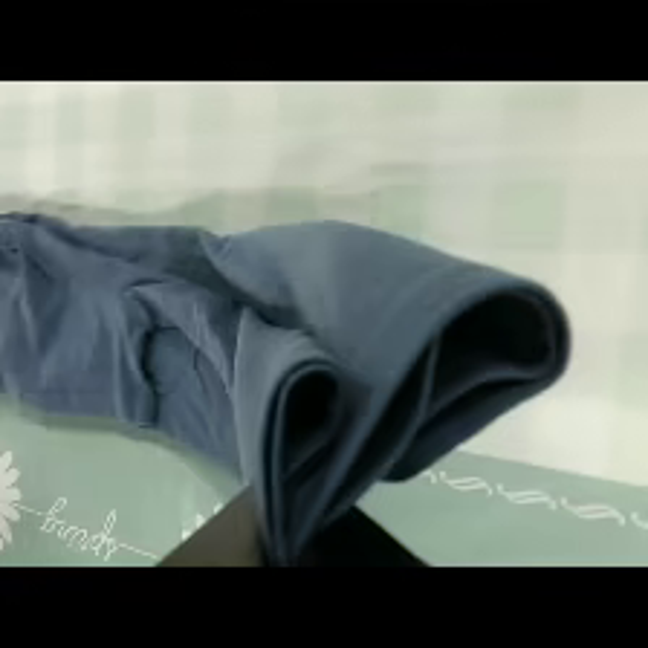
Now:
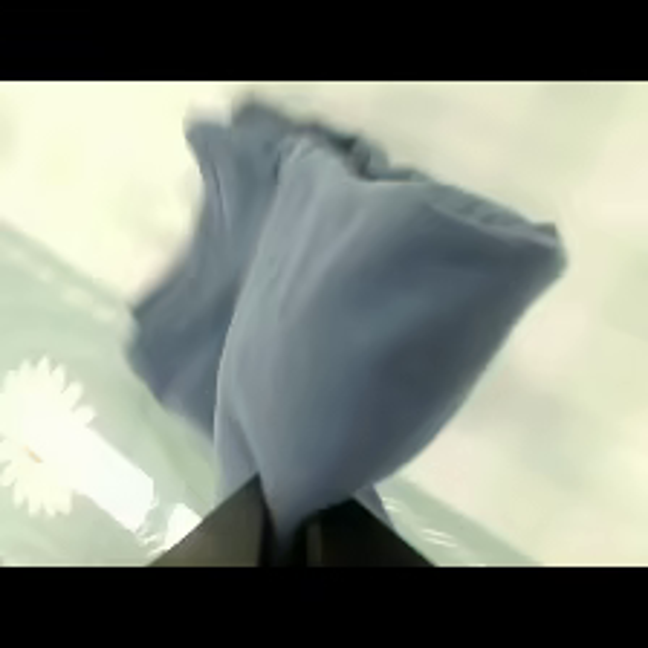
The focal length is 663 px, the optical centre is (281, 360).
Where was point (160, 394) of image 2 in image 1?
[52, 407]
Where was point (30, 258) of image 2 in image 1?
out of view
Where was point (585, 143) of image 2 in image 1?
[239, 127]
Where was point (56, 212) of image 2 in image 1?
out of view
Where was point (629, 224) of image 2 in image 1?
[274, 164]
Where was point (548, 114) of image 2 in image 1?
[216, 119]
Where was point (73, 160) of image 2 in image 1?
out of view
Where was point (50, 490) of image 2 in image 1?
out of view
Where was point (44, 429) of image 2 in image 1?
out of view
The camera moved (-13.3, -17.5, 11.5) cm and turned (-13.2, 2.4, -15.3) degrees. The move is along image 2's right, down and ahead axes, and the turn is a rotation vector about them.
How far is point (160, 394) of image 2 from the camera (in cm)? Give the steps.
In image 1: (52, 407)
Lens distortion: small
Corrected for the turn = (52, 407) rotated by (13.2, -2.4, 15.3) degrees = (32, 186)
Disparity in y = 186 - 394 = -208 px
Pixels from centre = 186 - 360 = -174 px
Depth = (focal length * move down - pixels from centre * move ahead) / disparity = (663 * (-17.5) - (-174) * 11.5) / (-208) = (-11602.5 - (-2001)) / (-208) = -9601.5 / (-208) = 46.2 cm
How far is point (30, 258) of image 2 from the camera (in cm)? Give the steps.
In image 1: out of view, so can't triangulate
Depth by eye ≈ 51.5 cm
